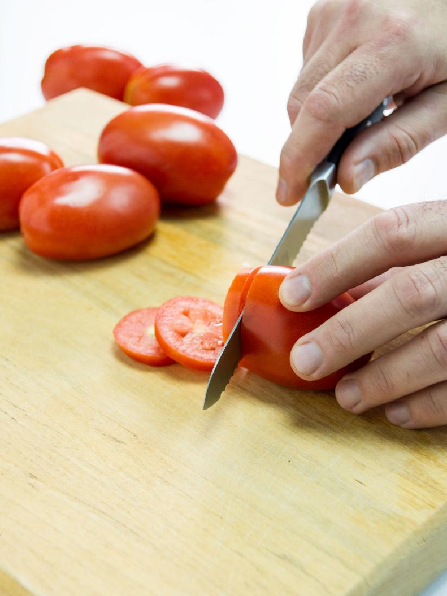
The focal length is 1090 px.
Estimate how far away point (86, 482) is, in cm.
43.1
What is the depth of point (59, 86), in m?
0.724
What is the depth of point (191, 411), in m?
0.465
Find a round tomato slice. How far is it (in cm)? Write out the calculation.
Position in the image: (190, 331)
Endpoints: (171, 299), (212, 367)
Apparent size = √((212 - 171)² + (367 - 299)²) = 79 px
True size ≈ 3.6 cm
Depth = focal length · true size / apparent size = 1090 · 3.6 / 79 = 49.7 cm
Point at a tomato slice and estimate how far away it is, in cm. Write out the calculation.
Position in the image: (237, 298)
Endpoints: (224, 338), (248, 267)
Apparent size = √((248 - 224)² + (338 - 267)²) = 75 px
True size ≈ 3.3 cm
Depth = focal length · true size / apparent size = 1090 · 3.3 / 75 = 48.0 cm
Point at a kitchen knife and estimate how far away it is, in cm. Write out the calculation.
Position in the image: (291, 245)
Endpoints: (203, 407), (384, 99)
Apparent size = √((384 - 203)² + (407 - 99)²) = 357 px
True size ≈ 16.8 cm
Depth = focal length · true size / apparent size = 1090 · 16.8 / 357 = 51.3 cm
